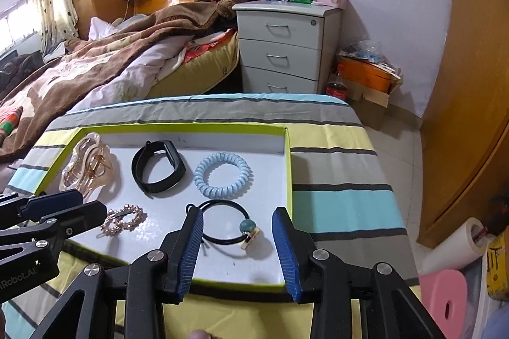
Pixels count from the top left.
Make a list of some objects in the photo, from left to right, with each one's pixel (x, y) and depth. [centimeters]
1. black fitness band: [141, 158]; 22.0 cm
2. black fitness band: [203, 206]; 19.1 cm
3. light blue coil bracelet: [209, 192]; 19.4 cm
4. black hair tie: [249, 230]; 16.0 cm
5. white tray: [265, 148]; 22.9 cm
6. gray drawer cabinet: [284, 47]; 80.3 cm
7. orange box: [362, 73]; 86.2 cm

